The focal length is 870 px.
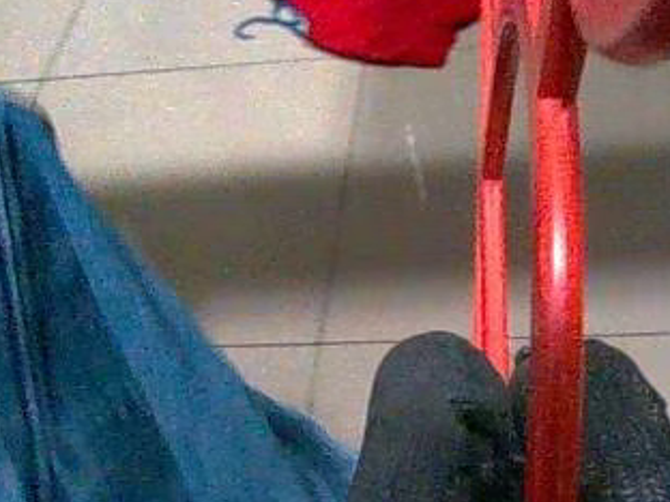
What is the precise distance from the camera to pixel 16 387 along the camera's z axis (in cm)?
21.3

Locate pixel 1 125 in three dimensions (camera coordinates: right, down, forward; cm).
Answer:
(-7.4, -2.8, 20.7)

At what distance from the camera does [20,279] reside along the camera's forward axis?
210 mm

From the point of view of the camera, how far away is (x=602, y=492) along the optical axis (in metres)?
0.062

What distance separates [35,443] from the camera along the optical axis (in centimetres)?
21.5

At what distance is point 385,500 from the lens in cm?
6.4

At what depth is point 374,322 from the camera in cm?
99.7

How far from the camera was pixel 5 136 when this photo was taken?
0.207 m

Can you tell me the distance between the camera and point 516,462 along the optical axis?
67mm

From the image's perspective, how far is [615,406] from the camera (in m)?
0.072
